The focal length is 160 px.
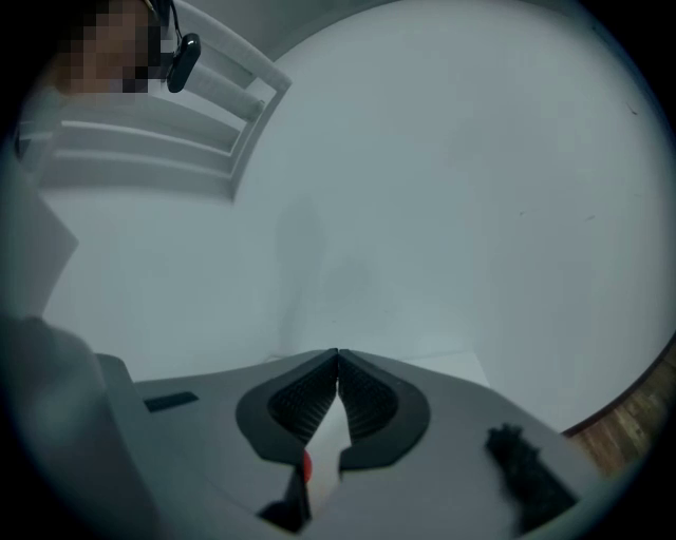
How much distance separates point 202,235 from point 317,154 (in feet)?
1.97

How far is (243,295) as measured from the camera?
707mm

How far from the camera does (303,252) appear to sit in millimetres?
538

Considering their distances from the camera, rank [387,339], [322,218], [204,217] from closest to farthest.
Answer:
[387,339] < [322,218] < [204,217]

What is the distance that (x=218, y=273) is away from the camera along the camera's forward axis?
0.62m

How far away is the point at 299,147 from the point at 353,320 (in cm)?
64.9

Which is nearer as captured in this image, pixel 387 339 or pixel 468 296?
pixel 468 296

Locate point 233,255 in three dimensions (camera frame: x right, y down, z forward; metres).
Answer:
(-0.525, -0.065, 0.711)

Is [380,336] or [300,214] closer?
[380,336]

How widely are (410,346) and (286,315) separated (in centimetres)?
46.2

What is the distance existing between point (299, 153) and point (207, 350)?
843 millimetres

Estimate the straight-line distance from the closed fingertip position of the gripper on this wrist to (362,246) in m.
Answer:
0.36

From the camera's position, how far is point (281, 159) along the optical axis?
21.75 inches

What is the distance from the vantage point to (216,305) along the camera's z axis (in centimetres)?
57.6

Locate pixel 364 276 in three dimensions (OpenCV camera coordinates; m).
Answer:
(0.072, 0.023, 0.449)

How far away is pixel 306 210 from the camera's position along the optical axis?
517 mm

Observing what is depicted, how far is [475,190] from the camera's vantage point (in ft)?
0.96

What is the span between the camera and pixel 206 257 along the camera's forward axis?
58.3cm

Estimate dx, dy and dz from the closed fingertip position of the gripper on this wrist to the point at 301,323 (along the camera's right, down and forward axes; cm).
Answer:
(-13.6, 15.4, 47.2)

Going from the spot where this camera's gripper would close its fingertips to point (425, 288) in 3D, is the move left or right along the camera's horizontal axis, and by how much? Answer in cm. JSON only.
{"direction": "right", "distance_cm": 22.5}

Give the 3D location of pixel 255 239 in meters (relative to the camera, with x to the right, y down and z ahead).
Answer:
(-0.376, -0.129, 0.658)

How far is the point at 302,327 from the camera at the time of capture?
57.7cm

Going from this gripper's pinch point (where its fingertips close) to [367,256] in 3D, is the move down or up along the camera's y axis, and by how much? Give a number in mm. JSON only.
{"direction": "up", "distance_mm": 86}

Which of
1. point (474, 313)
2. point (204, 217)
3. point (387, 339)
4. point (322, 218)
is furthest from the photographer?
point (204, 217)

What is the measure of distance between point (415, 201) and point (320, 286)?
0.38 metres

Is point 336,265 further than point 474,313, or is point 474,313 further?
point 336,265

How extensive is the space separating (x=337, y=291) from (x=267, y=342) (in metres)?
0.49
